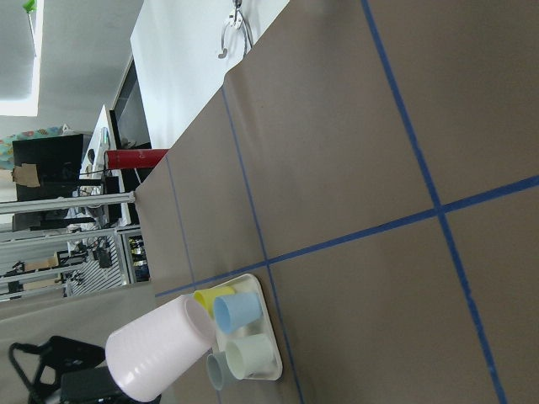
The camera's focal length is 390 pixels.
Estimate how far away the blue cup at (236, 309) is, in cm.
75.6
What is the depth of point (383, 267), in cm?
54.1
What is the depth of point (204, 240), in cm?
101.7
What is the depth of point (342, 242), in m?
0.601
